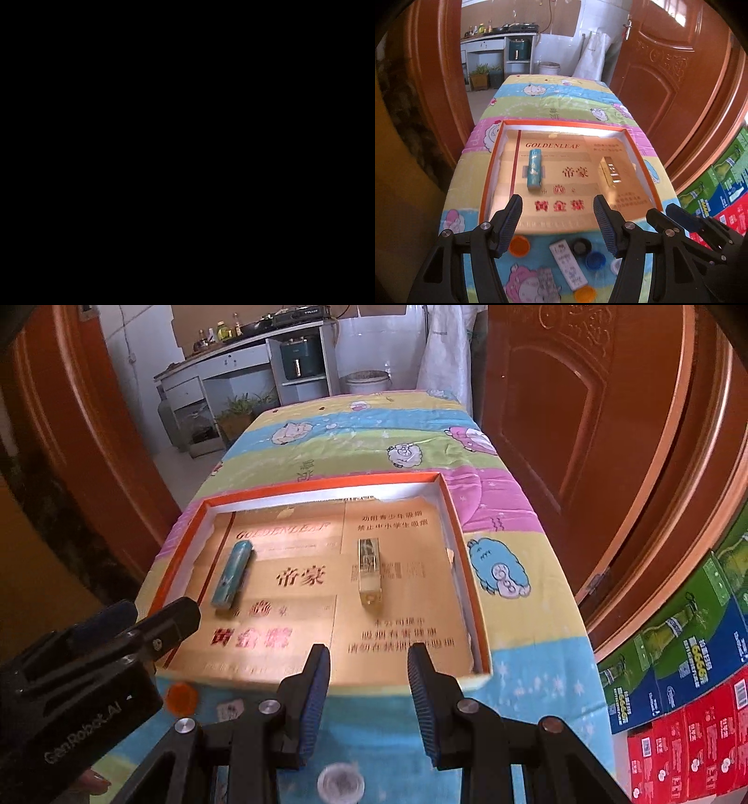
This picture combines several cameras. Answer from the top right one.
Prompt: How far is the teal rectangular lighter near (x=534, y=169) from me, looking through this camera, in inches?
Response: Close to 9.5 in.

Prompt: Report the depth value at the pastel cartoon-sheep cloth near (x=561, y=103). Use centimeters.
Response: 43.3 cm or so.

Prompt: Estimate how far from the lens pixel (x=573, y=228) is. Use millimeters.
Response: 182 mm or so.

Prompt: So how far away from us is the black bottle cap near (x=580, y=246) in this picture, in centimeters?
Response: Depth: 17.5 cm.

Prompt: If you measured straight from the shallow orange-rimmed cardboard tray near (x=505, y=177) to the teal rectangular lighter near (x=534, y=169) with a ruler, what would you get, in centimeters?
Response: roughly 5.3 cm

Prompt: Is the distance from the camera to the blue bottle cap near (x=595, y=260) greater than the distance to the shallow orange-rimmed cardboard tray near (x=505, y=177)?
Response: no

